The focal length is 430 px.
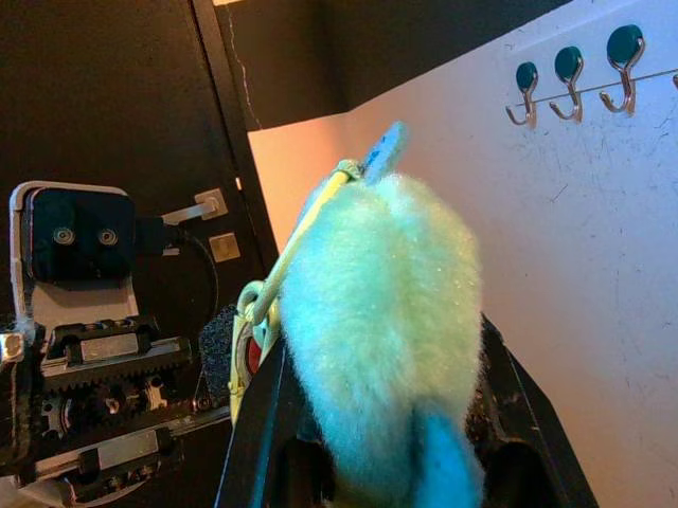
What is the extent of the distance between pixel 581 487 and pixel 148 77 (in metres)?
0.873

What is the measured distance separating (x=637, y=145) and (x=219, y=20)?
0.739 metres

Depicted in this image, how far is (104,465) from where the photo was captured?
13.2 cm

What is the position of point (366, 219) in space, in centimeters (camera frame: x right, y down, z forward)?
(0.4, -0.5, 7.0)

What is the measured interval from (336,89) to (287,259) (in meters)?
0.817

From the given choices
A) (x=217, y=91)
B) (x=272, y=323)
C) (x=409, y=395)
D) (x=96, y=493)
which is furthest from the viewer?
(x=217, y=91)

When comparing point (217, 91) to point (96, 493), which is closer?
point (96, 493)

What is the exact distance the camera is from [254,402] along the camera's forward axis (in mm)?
73

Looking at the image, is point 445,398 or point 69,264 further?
point 69,264

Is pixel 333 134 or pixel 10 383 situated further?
pixel 333 134

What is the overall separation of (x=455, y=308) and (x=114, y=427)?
12.7 cm

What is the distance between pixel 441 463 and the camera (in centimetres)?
6.1

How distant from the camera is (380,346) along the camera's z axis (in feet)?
0.206

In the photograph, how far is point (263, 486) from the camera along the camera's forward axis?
6.2 centimetres

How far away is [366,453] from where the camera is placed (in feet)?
0.203

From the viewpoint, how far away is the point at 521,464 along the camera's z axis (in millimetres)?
66

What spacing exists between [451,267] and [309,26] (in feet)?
2.827

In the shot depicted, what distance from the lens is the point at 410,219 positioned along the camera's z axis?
0.071 meters

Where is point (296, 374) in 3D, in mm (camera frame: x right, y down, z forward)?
(-8, 22, 75)

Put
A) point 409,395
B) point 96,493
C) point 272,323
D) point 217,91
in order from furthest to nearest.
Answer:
point 217,91 → point 96,493 → point 272,323 → point 409,395

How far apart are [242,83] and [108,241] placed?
69.8 centimetres

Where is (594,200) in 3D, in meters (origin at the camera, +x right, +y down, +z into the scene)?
(0.201, -0.038, 0.334)

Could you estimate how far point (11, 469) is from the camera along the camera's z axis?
12.2 cm
